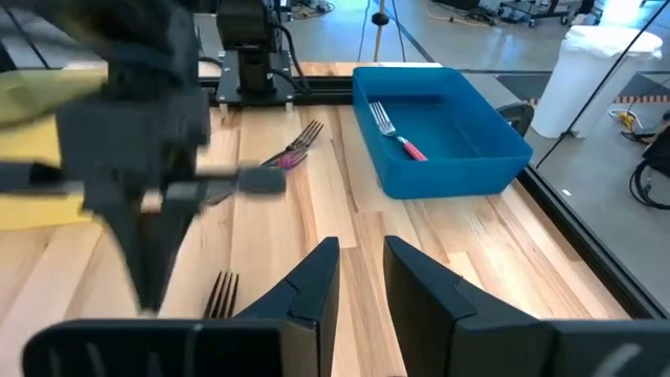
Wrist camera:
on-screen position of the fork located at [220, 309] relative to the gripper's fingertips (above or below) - below
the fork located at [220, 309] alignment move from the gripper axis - 11.2 cm to the left, then 15.1 cm down
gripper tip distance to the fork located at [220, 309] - 24.2 cm
